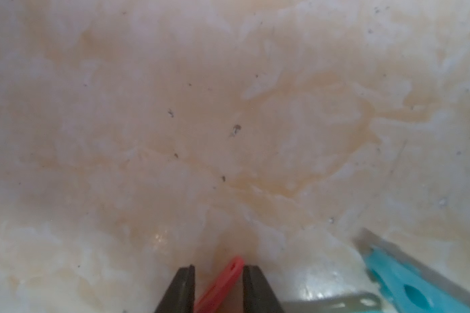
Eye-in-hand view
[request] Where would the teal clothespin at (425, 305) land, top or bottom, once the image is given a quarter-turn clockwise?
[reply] bottom
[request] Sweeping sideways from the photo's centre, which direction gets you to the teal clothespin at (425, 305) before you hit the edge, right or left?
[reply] right
